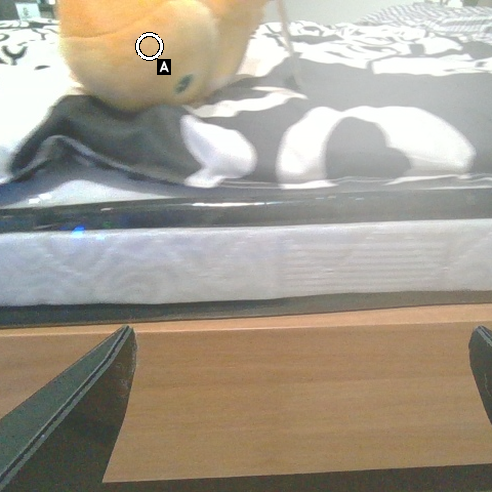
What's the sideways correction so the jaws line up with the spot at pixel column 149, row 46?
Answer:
left by 8.3 centimetres
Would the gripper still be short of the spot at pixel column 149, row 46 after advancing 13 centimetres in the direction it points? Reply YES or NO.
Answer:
YES
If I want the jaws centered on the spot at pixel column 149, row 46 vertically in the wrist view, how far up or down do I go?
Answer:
up by 5.3 centimetres
